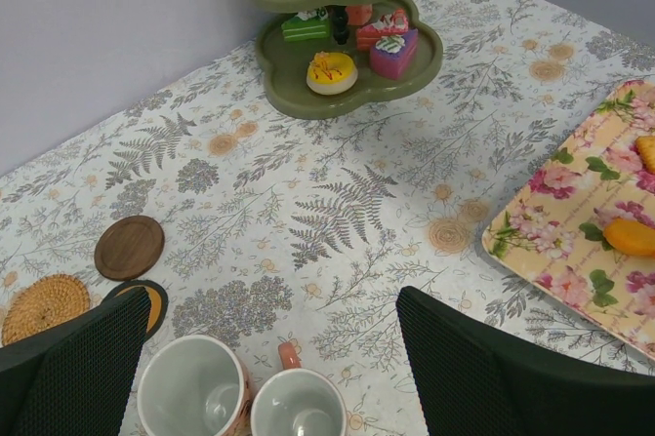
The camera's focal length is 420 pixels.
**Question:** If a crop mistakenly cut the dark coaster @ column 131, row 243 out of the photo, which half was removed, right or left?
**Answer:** left

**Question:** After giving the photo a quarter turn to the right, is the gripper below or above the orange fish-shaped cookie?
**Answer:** above

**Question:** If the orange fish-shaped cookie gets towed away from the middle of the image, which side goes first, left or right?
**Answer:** right

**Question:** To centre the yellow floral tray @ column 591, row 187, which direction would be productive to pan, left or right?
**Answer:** right

